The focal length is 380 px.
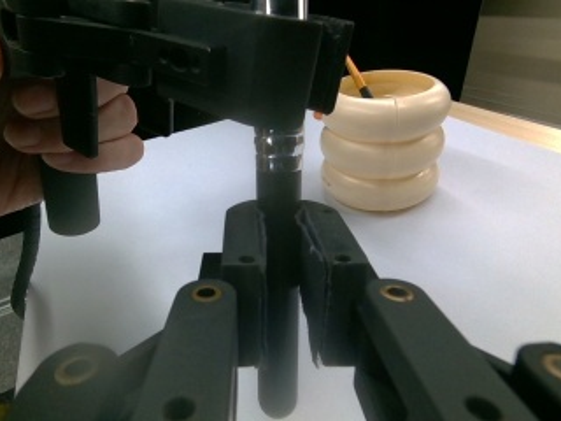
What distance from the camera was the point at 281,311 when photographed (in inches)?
3.64

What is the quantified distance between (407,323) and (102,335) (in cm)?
24.1

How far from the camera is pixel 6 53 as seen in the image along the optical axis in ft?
0.361

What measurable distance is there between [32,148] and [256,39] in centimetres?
11.8

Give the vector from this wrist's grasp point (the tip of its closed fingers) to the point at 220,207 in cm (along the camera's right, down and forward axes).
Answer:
(-5.8, -1.1, 25.6)

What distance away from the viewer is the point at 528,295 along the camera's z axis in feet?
0.822

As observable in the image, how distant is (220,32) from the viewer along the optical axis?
0.083 meters

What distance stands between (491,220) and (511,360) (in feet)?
0.436

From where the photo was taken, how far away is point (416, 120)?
0.943ft

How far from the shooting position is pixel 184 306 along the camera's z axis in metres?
0.063

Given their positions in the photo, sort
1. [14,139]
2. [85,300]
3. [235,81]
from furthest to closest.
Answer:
[85,300], [14,139], [235,81]

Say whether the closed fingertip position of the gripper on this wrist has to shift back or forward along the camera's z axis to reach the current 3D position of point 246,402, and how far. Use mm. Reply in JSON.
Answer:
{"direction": "forward", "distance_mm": 90}

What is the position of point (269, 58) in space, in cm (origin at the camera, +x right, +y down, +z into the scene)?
(-0.3, -3.2, 8.0)

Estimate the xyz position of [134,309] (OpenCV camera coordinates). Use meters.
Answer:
(-0.106, 0.072, 0.265)

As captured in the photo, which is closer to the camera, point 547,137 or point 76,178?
point 76,178

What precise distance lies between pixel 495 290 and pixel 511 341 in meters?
0.040

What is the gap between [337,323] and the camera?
0.254 feet

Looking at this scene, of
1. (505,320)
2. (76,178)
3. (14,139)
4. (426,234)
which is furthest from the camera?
(426,234)

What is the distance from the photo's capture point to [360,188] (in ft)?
1.064

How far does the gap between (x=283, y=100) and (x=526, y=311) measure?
22.9cm

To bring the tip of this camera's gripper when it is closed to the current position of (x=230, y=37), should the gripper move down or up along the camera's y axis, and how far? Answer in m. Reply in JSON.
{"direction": "up", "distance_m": 0.046}

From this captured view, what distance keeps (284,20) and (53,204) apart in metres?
0.147

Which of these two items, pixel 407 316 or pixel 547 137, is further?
pixel 547 137

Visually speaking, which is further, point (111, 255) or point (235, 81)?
point (111, 255)

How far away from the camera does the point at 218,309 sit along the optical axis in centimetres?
6.3

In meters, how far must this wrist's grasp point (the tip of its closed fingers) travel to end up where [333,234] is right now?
0.031

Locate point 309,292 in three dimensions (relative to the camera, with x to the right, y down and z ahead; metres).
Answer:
(0.006, 0.019, 0.088)
